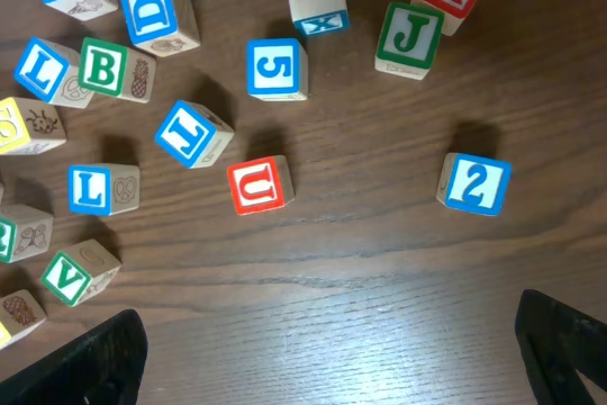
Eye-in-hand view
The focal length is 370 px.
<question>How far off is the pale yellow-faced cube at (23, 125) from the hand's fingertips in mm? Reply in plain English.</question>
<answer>Right now, the pale yellow-faced cube at (23, 125) is 247 millimetres from the gripper tips.</answer>
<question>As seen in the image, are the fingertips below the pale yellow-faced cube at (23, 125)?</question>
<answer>Yes.</answer>
